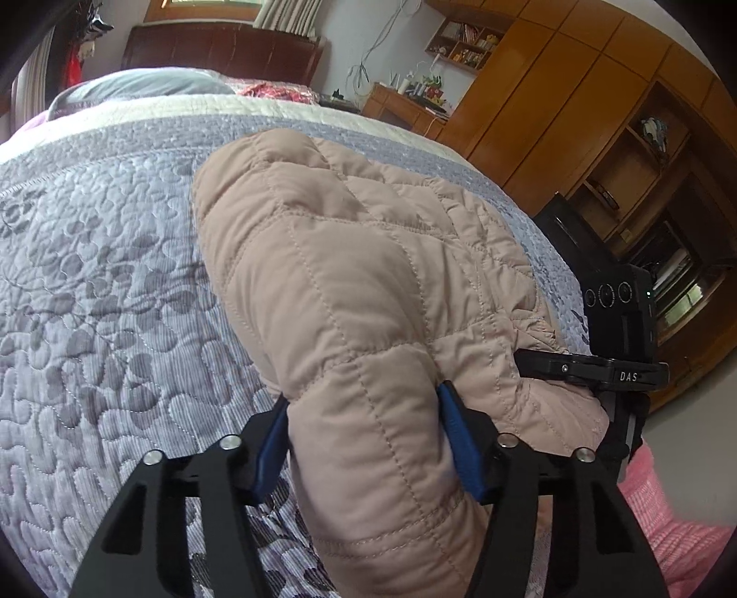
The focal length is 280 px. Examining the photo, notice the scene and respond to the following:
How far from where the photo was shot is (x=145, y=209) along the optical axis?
18.0 cm

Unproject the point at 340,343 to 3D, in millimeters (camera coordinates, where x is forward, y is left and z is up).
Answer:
(94, 9, -10)

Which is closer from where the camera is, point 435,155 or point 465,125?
point 435,155

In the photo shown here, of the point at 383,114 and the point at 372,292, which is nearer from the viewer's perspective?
the point at 372,292

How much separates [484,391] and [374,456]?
7.8 centimetres

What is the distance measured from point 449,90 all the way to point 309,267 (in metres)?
3.22

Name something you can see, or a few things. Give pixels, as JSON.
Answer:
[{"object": "grey leaf-patterned bedspread", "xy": [102, 294]}]

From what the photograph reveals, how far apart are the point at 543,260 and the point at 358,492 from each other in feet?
2.02

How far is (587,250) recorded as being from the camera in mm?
896

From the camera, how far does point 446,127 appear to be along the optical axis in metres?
1.74

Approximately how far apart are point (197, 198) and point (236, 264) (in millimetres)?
69

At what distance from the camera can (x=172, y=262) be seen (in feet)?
0.55

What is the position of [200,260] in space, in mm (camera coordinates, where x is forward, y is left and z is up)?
(181, 125, 39)

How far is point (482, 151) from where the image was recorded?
5.156ft

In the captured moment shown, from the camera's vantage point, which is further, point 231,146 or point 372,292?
point 231,146

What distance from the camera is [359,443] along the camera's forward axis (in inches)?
3.23

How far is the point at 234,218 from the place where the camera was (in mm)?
119

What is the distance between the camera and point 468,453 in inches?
3.02
